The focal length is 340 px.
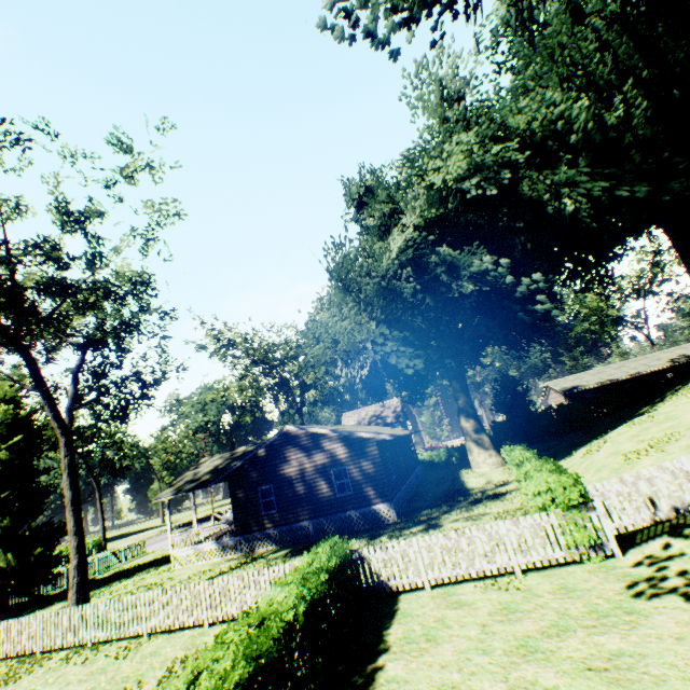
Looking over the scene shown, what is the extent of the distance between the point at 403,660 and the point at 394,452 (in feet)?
59.7

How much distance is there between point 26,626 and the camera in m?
13.5

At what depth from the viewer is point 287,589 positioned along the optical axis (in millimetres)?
7527

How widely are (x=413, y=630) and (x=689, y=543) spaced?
7.03 metres

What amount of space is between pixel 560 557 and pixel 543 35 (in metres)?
20.0

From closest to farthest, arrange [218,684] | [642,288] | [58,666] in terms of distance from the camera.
[218,684], [58,666], [642,288]

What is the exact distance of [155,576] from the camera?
2169 cm

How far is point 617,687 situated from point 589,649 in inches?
37.2

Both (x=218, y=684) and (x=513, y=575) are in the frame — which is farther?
(x=513, y=575)

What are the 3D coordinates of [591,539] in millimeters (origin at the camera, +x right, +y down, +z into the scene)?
(6343, 5010, 8883)

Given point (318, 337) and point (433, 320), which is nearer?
point (433, 320)

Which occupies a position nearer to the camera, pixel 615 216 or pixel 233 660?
pixel 233 660

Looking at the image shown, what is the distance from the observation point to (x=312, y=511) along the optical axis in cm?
2059

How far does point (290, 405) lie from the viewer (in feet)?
139

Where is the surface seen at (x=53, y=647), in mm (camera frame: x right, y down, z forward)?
(-10916, 11320, 12914)

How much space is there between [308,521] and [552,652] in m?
16.1

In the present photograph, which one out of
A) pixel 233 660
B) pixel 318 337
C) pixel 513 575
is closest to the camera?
pixel 233 660

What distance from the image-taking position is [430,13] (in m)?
6.91

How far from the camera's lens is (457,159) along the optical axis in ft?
61.2

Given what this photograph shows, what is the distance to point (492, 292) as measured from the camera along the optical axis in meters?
19.1

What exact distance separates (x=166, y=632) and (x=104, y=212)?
16.5m

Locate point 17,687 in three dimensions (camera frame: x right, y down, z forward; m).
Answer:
(-10.20, 10.67, 10.76)

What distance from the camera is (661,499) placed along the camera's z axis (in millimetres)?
8859
